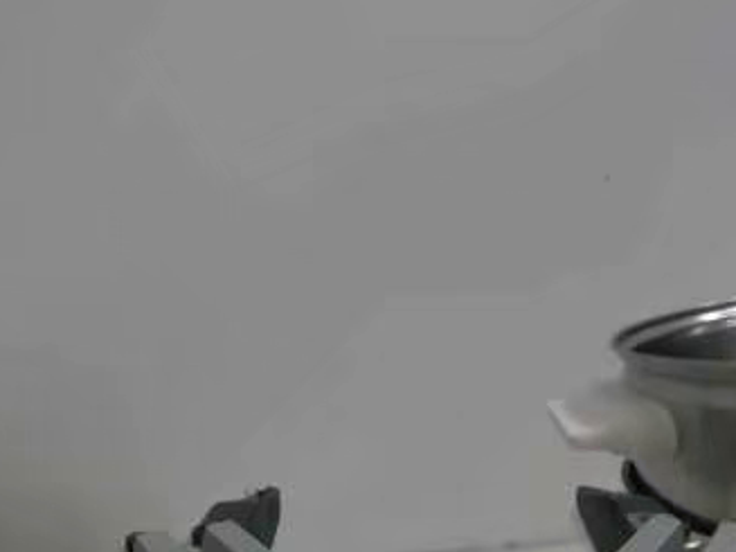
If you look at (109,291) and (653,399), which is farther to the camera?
(109,291)

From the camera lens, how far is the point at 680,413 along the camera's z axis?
0.963ft

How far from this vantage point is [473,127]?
2.170 feet

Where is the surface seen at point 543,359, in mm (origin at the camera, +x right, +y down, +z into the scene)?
(160, 76, 666)

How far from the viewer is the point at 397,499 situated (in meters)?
0.683

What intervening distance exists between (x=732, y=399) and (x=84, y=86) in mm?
614

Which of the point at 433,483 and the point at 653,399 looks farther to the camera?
the point at 433,483

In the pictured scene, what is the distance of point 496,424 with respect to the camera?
67.3 centimetres

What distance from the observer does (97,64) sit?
686 mm

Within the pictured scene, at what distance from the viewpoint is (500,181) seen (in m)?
0.662

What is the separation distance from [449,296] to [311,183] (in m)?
0.160

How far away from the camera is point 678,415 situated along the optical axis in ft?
0.968

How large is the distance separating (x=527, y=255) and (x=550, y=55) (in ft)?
0.573

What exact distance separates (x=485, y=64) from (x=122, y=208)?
352mm

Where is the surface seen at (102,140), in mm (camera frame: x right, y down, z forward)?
(-241, -122, 689)

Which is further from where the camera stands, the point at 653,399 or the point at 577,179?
the point at 577,179

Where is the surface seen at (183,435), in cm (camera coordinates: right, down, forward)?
(-17.4, 15.1, 69.6)

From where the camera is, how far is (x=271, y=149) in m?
0.677

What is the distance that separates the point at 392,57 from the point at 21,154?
0.351m

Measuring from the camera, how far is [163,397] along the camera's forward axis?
0.695 m

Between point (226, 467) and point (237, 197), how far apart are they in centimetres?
25.2
